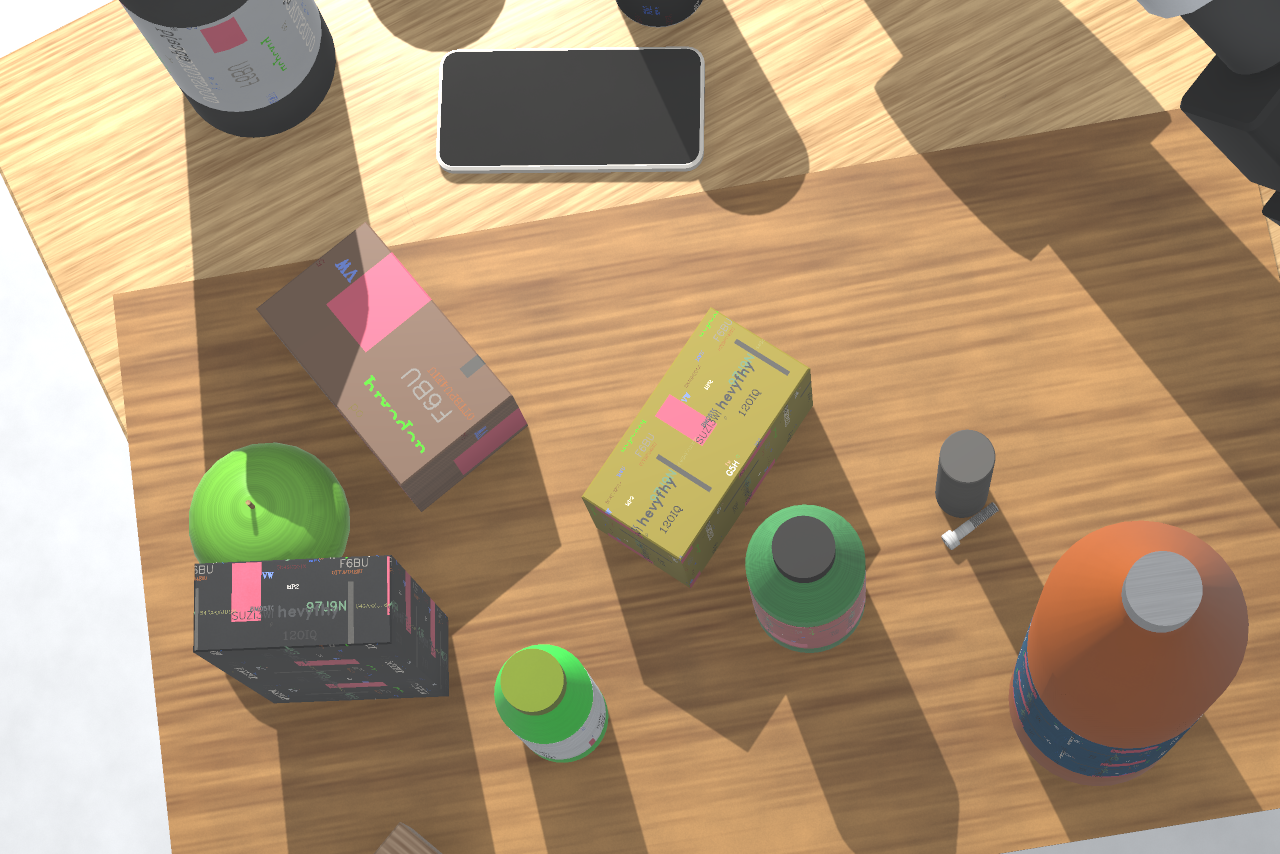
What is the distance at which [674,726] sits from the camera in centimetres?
132.9

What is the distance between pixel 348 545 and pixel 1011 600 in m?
0.35

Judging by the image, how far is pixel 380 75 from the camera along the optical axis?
4.704ft

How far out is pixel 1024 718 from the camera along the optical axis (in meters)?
1.25

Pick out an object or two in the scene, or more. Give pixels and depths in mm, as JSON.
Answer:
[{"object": "box", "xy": [394, 366], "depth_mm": 1322}]

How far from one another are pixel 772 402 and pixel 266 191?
0.33m

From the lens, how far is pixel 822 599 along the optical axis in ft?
4.04

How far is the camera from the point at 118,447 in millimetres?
2229

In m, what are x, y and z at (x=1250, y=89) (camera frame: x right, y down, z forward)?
(0.258, -0.143, 1.089)

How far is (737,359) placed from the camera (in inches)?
51.00

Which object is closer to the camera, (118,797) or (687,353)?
(687,353)

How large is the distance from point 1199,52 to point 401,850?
603 millimetres

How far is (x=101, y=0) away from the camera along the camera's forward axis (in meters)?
2.33

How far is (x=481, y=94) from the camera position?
141.7cm

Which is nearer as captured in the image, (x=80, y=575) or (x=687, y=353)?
(x=687, y=353)

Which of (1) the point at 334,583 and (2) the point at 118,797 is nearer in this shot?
(1) the point at 334,583

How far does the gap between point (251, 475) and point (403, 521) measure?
9.9cm

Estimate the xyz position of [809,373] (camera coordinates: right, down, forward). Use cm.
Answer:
(8.6, -2.7, 129.8)
